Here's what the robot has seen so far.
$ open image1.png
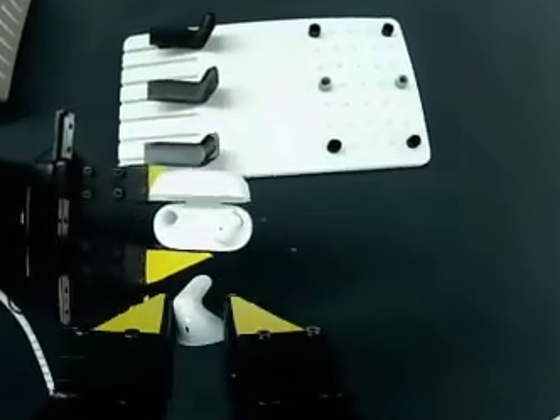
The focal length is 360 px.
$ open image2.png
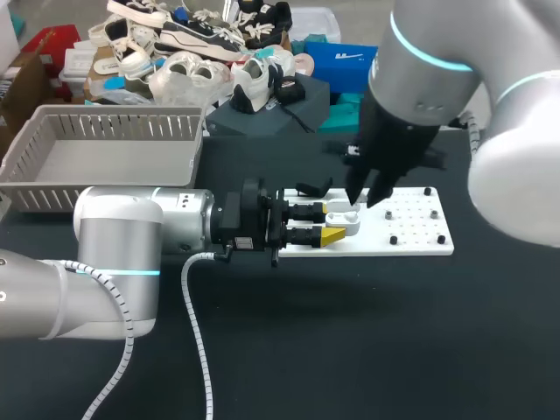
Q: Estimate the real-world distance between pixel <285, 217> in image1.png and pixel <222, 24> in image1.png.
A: 0.21 meters
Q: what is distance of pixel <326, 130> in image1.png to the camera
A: 0.32 meters
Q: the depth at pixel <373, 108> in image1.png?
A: 0.32 meters
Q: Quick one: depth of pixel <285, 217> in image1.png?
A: 0.32 meters
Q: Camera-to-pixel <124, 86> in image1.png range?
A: 0.32 meters
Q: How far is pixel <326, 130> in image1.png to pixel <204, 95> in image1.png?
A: 0.12 meters
